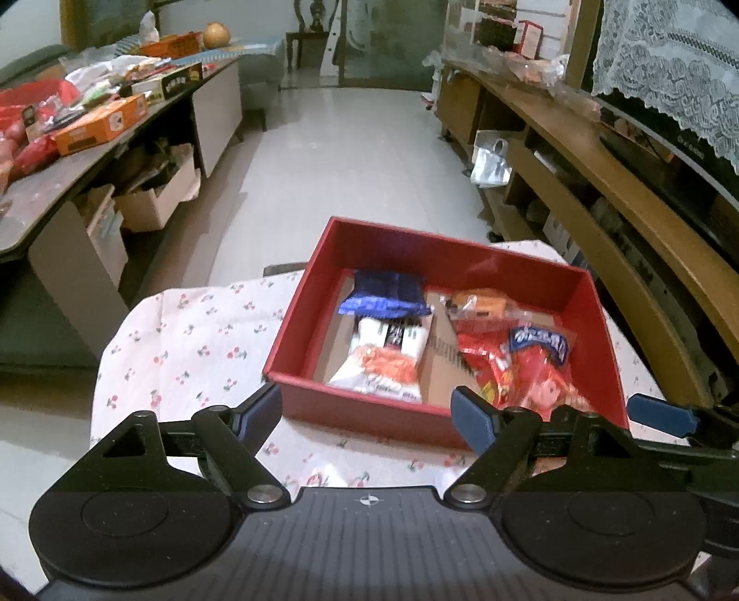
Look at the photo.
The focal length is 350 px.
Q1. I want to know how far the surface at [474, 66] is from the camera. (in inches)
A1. 36.5 in

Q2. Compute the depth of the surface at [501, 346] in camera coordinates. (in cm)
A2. 30.0 cm

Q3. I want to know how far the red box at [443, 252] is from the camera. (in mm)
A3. 338 mm

